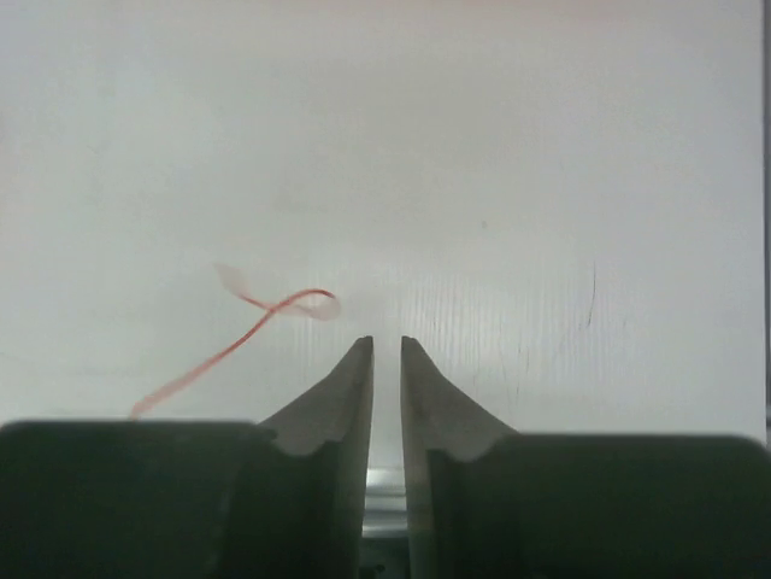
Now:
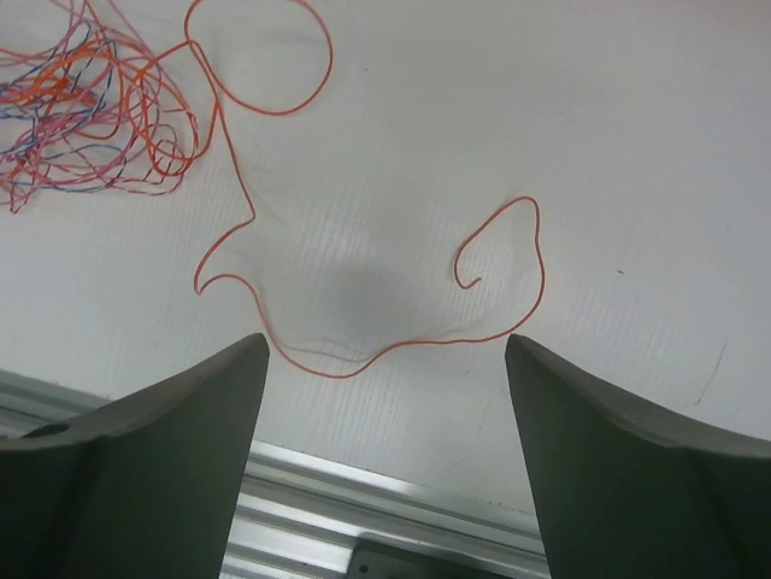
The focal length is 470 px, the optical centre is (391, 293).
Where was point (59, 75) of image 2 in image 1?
out of view
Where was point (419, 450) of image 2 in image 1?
hidden
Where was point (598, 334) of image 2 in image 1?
[481, 284]
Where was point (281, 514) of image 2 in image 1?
hidden
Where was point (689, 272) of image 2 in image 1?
[544, 211]
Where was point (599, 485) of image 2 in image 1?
on the gripper
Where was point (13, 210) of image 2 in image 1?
out of view
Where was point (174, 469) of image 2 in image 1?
on the gripper
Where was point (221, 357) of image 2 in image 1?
on the gripper
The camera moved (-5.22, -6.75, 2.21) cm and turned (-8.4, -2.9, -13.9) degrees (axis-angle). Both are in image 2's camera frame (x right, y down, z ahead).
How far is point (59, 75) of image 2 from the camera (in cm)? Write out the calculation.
Match in image 1: out of view, so can't triangulate
Estimated depth: about 30.5 cm
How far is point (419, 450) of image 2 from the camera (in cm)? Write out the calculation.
Match in image 1: hidden, so can't triangulate
Estimated depth: about 33.1 cm
